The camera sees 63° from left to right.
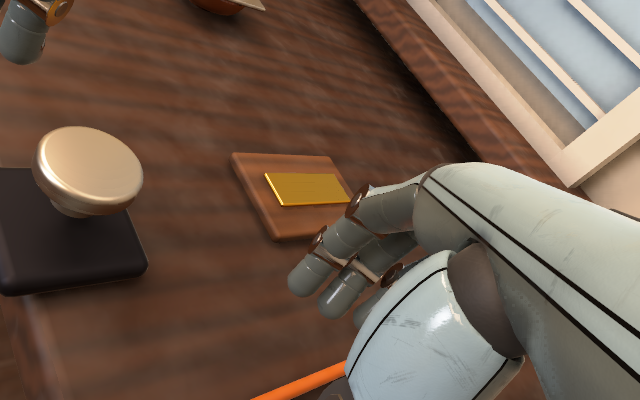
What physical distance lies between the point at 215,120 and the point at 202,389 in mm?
281

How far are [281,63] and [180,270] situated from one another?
400mm

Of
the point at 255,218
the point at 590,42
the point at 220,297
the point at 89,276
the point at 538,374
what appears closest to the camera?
the point at 538,374

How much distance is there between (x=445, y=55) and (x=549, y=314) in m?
0.86

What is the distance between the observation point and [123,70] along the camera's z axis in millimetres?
486

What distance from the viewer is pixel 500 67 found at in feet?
3.02

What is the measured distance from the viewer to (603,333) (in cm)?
6.6

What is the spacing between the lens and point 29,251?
0.30 metres

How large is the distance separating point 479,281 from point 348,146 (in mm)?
560

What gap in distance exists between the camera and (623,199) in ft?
2.62

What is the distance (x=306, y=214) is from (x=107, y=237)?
7.81 inches

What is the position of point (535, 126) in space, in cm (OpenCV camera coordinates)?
(34.1, -11.6, 82.0)

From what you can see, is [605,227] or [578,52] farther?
[578,52]

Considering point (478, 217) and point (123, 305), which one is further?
point (123, 305)

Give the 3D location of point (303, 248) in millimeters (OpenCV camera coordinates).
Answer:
(-15, 44, 474)

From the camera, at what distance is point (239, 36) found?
2.212 ft

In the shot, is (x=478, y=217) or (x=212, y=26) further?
(x=212, y=26)

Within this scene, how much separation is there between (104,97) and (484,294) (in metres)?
0.42

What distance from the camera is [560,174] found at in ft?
2.62

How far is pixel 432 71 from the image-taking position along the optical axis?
2.751 ft

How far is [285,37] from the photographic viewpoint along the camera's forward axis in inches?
29.93

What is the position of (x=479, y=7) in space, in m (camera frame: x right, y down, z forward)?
(0.278, -0.336, 0.904)

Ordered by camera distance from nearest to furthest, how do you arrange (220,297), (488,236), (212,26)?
1. (488,236)
2. (220,297)
3. (212,26)
